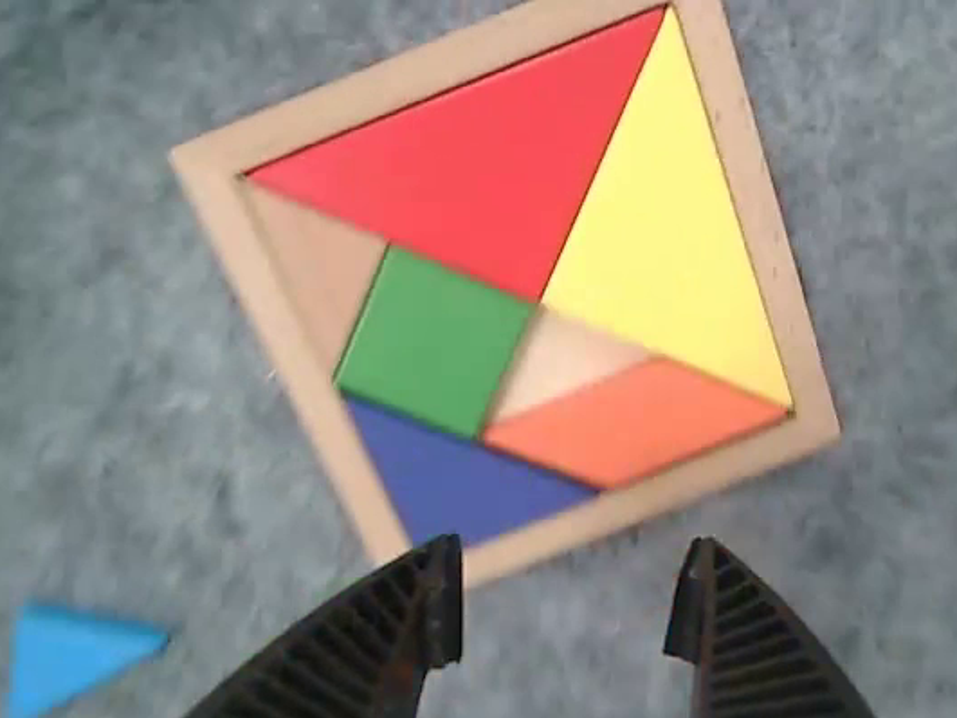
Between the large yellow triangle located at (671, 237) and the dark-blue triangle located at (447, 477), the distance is 8.1 centimetres.
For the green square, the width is 3.8 centimetres.
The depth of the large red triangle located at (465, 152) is 19.1 centimetres.
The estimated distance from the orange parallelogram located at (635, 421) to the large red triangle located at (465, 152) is 7.9 centimetres.
